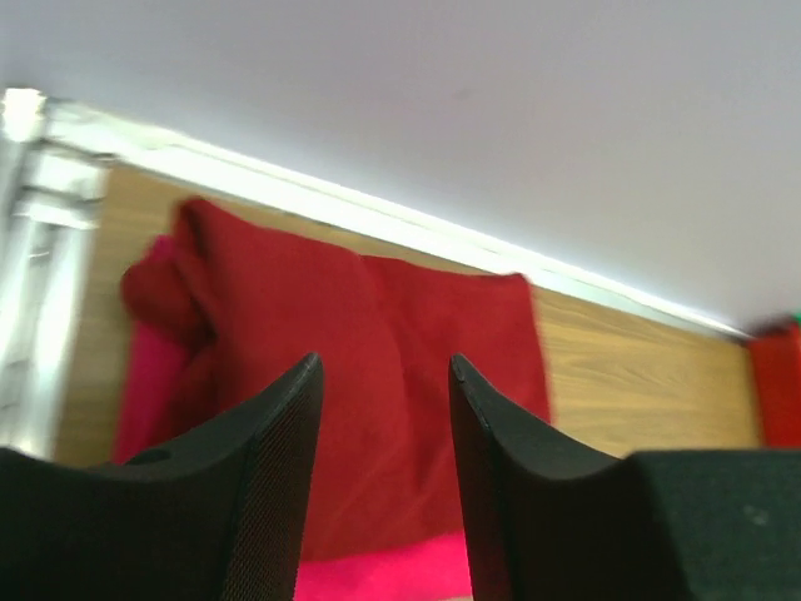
Would cropping away the right half of this picture keep the silver metal rail seen at column 38, row 251 in view?
[A] no [B] yes
Answer:
B
Would lifting the folded magenta-pink cloth t-shirt seen at column 142, row 376 straight up in the picture leave it on the right side of the image?
[A] no [B] yes
Answer:
A
